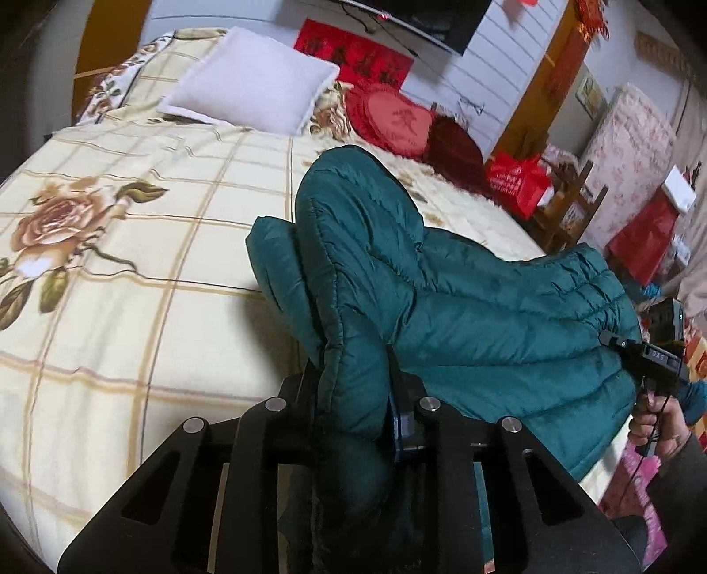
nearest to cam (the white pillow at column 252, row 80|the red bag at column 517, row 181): white pillow
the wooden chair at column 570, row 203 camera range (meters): 0.969
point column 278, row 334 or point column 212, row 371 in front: point column 212, row 371
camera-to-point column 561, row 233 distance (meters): 1.130
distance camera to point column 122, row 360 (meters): 0.130
